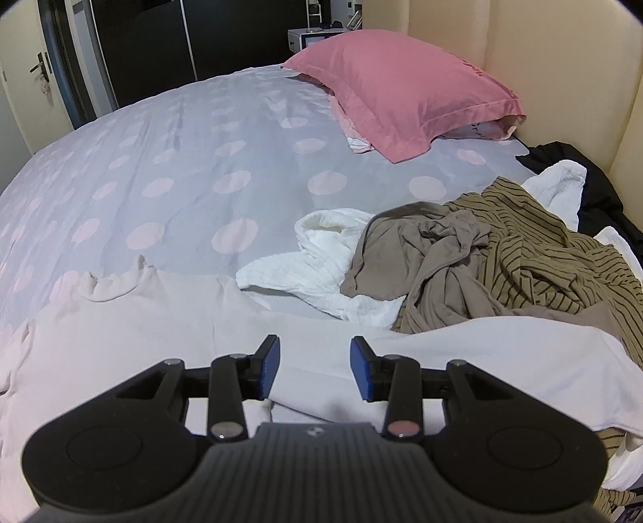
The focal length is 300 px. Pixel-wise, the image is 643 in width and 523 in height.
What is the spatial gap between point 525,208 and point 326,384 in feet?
1.388

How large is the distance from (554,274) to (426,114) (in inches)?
18.40

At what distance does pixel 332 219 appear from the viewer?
38.8 centimetres

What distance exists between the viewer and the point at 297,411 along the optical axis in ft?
0.905

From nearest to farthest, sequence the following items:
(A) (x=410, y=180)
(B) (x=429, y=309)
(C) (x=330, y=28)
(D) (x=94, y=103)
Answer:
1. (B) (x=429, y=309)
2. (A) (x=410, y=180)
3. (C) (x=330, y=28)
4. (D) (x=94, y=103)

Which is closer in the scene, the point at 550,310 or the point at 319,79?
the point at 550,310

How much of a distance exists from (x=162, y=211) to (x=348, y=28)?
166.2 cm

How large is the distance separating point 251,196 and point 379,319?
318 millimetres

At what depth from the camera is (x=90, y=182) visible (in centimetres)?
61.2

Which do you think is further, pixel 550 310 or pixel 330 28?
pixel 330 28

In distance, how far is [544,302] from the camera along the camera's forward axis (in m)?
0.232

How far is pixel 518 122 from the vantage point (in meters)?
0.587

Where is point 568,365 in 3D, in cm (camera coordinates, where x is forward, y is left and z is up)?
(18.2, -21.6, -8.0)

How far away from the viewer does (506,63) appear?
54.0 cm

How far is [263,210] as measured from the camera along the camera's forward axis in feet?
1.547

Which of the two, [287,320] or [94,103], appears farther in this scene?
[94,103]

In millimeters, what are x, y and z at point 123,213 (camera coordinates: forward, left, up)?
(503, 388, 117)

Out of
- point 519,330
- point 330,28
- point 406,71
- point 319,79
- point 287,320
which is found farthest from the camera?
point 330,28

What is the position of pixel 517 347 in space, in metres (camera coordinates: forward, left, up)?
(0.212, -0.171, -0.065)

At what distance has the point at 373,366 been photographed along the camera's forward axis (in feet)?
0.313

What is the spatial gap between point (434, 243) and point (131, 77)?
98.72 inches

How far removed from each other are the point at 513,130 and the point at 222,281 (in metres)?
0.785

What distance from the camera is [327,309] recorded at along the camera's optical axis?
339mm
